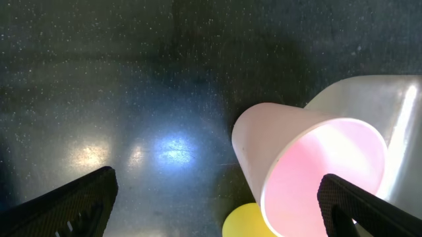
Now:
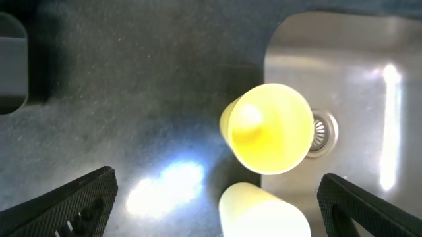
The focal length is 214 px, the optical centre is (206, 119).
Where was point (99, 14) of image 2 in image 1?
[39, 109]
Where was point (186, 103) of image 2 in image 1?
[179, 209]
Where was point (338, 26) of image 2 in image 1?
[384, 88]
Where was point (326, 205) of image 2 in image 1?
on the gripper
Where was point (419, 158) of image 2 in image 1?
out of view
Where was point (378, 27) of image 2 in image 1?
out of view
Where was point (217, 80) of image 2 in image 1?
[220, 177]
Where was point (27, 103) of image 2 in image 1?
out of view
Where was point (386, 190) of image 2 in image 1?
out of view
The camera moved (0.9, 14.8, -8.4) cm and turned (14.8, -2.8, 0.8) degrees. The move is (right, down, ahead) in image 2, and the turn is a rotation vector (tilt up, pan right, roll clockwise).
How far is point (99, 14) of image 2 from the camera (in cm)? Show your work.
Same point in image 1: (39, 109)
Lens distortion: small
Corrected for the turn = (39, 109) rotated by (-14.8, 2.8, -0.8) degrees = (52, 167)
Disparity in y = 167 − 14 = 153 px
Pixels from centre = 167 − 119 = 48 px
Depth = (focal length × move down − pixels from centre × move ahead) ÷ disparity = (214 × 14.8 − 48 × (-8.4)) ÷ 153 = (3167.2 − (-403.2)) ÷ 153 = 3570.4 ÷ 153 = 23.3 cm
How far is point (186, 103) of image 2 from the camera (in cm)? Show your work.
Same point in image 1: (179, 209)
Lens distortion: small
Corrected for the turn = (179, 209) rotated by (-14.8, 2.8, -0.8) degrees = (188, 283)
Disparity in y = 283 − 103 = 180 px
Pixels from centre = 283 − 119 = 164 px
Depth = (focal length × move down − pixels from centre × move ahead) ÷ disparity = (214 × 14.8 − 164 × (-8.4)) ÷ 180 = (3167.2 − (-1377.6)) ÷ 180 = 4544.8 ÷ 180 = 25.2 cm
